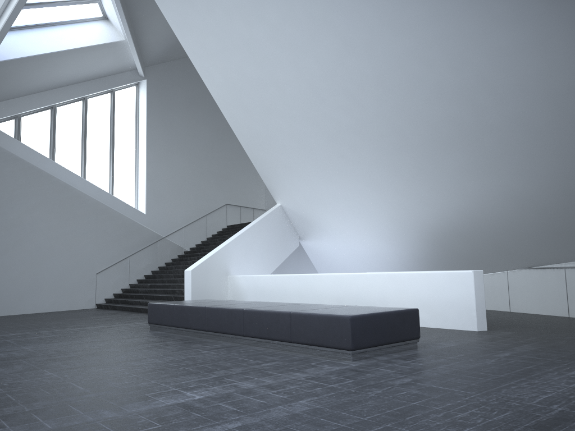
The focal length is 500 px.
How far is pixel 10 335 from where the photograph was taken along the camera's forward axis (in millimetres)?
10161

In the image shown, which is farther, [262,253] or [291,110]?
[262,253]

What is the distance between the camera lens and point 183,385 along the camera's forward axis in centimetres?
515

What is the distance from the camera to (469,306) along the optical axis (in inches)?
357

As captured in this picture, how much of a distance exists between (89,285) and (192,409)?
612 inches

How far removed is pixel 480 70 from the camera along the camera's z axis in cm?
861

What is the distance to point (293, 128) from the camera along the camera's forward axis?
1393 centimetres

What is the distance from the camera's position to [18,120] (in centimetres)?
1711

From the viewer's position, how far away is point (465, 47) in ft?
27.7

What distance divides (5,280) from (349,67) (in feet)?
41.5

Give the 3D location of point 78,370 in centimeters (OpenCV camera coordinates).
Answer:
(-256, 190, 610)

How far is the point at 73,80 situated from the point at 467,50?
14.8 meters

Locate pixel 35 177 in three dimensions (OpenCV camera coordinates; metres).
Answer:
(-8.58, -1.29, 16.92)

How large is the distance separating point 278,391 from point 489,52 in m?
6.55

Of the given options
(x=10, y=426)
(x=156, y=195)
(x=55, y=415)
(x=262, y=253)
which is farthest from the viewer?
(x=156, y=195)

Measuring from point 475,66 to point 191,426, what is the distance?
24.7 ft

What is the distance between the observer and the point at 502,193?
1070 centimetres

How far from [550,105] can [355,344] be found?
533 centimetres

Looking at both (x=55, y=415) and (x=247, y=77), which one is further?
(x=247, y=77)

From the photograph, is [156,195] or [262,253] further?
[156,195]

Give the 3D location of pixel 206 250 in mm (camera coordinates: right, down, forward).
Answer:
(-3424, 1481, 21015)

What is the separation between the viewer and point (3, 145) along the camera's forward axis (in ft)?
52.9

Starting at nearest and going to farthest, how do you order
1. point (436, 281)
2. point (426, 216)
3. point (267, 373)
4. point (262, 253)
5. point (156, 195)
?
point (267, 373) < point (436, 281) < point (426, 216) < point (262, 253) < point (156, 195)
